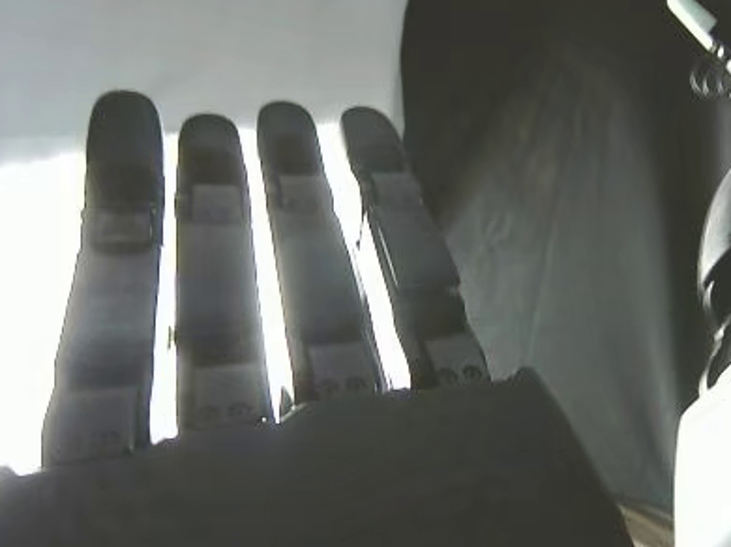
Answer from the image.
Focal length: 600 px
(1) What's the camera's distance to the spot at (x=289, y=2)?
a) 59.1 centimeters
b) 588.1 centimeters
c) 127.1 centimeters
d) 273.4 centimeters
Solution: a
(2) Check whether the distance from the camera to the spot at (x=17, y=216) exceeds 20 centimeters.
a) No
b) Yes
Solution: b
(3) The spot at (x=237, y=107) vs the spot at (x=51, y=148): is the first one farther from the camera?
a) Yes
b) No
Solution: a
(4) Looking at this photo, would you say the spot at (x=611, y=210) is nearer to the camera than the spot at (x=188, y=45)?
a) No
b) Yes
Solution: a
(5) need distance the spot at (x=611, y=210) to the spot at (x=17, y=216)
a) 65.6 centimeters
b) 39.7 centimeters
Solution: a
(6) Estimate the camera's range to the spot at (x=555, y=336).
a) 90.0 centimeters
b) 144.3 centimeters
c) 56.1 centimeters
d) 34.9 centimeters
Solution: a
